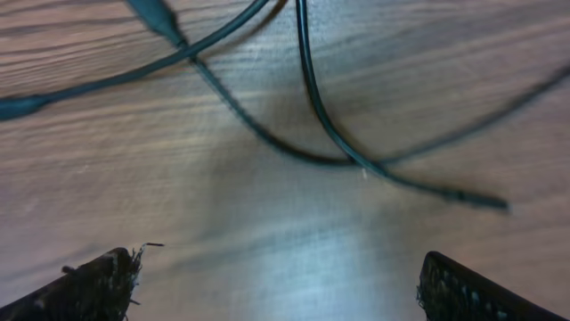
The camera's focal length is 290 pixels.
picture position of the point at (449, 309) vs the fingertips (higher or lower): lower
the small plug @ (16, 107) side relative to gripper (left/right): left
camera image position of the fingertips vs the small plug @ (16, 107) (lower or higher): lower
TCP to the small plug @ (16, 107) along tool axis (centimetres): 7.9
